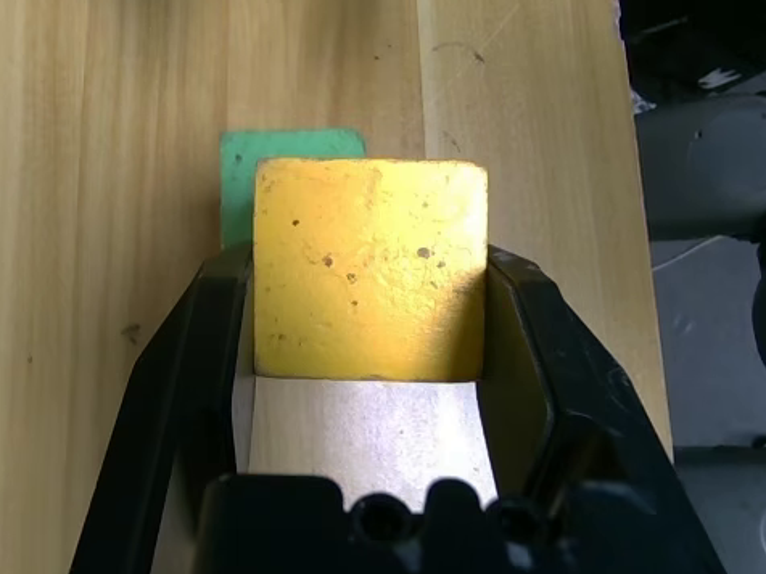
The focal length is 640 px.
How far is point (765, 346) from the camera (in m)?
0.421
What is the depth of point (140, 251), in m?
0.240
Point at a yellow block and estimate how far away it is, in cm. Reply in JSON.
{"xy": [370, 246], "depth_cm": 10.7}
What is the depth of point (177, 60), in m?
0.255
